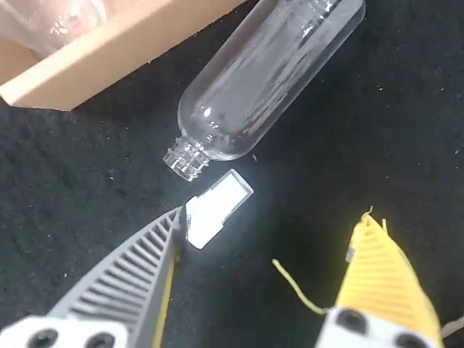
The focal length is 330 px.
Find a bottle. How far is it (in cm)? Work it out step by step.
Location: (286, 40)
Opposite edges: (222, 46), (290, 103)
Apparent span = √((290 − 222)² + (103 − 46)²) = 89 px
Physical span ≈ 4.4 cm
Depth = focal length × physical span / apparent span = 330 × 4.4 / 89 = 16.3 cm
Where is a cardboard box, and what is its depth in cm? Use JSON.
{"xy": [143, 28], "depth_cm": 12.9}
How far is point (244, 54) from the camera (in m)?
0.150
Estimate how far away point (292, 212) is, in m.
0.185
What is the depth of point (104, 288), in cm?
8.8
